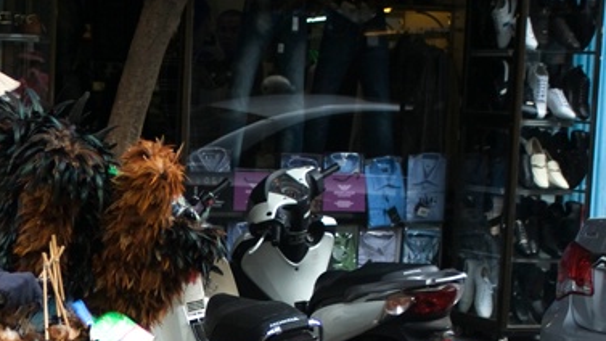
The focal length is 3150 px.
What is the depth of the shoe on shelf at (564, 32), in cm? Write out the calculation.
Endpoints: (553, 15), (577, 51)
Physical size: about 26.2 cm
Size in the image = sqrt((577 - 553)^2 + (51 - 15)^2) = 43 px
Depth = focal length * physical size / size in the image = 3150 * 26.2 / 43 = 1919.3 cm
